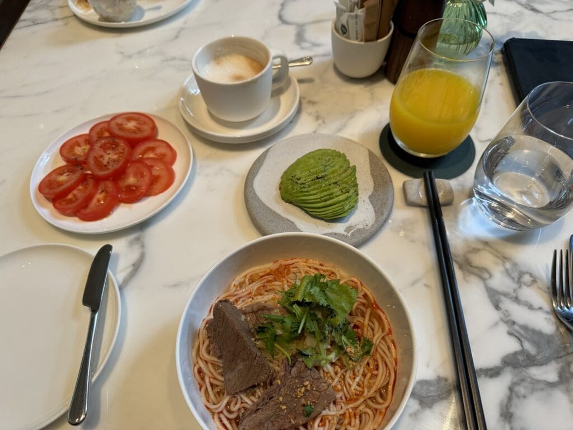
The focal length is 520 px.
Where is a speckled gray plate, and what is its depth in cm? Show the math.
Location: (301, 220)
Endpoints: (244, 185), (392, 196)
Span in pixels = sqrt((392 - 244)^2 + (196 - 185)^2) = 148 px
Physical span ≈ 15.1 cm
Depth = focal length * physical span / span in pixels = 520 * 15.1 / 148 = 53.1 cm
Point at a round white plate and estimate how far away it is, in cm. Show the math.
Location: (122, 210)
Endpoints: (32, 201), (191, 164)
Span in pixels = sqrt((191 - 32)^2 + (201 - 164)^2) = 163 px
Physical span ≈ 17.0 cm
Depth = focal length * physical span / span in pixels = 520 * 17.0 / 163 = 54.2 cm
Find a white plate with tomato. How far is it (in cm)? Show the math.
Location: (111, 172)
Endpoints: (32, 201), (190, 145)
Span in pixels = sqrt((190 - 32)^2 + (201 - 145)^2) = 168 px
Physical span ≈ 17.7 cm
Depth = focal length * physical span / span in pixels = 520 * 17.7 / 168 = 54.8 cm
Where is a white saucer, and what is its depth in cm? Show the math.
Location: (243, 129)
Endpoints: (182, 115), (295, 113)
Span in pixels = sqrt((295 - 182)^2 + (115 - 113)^2) = 113 px
Physical span ≈ 13.3 cm
Depth = focal length * physical span / span in pixels = 520 * 13.3 / 113 = 61.2 cm
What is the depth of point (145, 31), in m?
0.741
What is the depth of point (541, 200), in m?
0.507
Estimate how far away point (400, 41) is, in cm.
60.3
